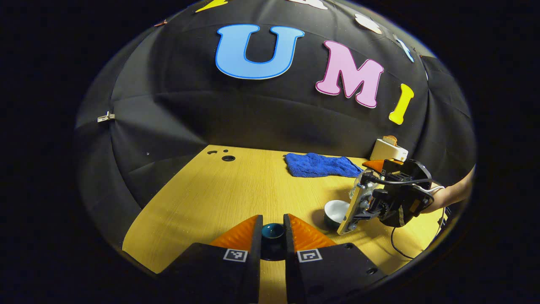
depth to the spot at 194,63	340mm
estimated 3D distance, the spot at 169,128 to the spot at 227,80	356mm
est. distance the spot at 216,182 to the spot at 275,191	176mm
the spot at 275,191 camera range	378mm
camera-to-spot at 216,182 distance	376mm
